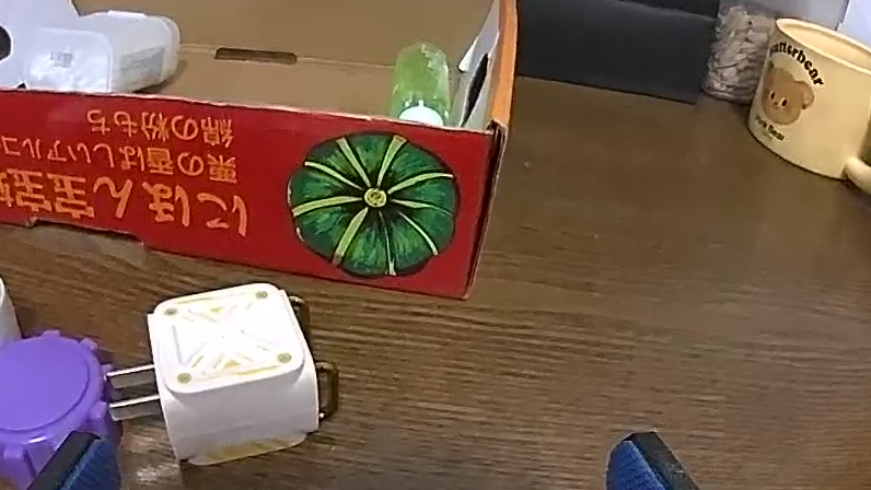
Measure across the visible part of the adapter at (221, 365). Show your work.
Physical size ≈ 4.8 cm
Opposite edges: (206, 292), (241, 456)
Size in the image = √((241 - 206)² + (456 - 292)²) = 168 px
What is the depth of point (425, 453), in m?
0.19
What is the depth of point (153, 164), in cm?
23.5
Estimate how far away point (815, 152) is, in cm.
34.4
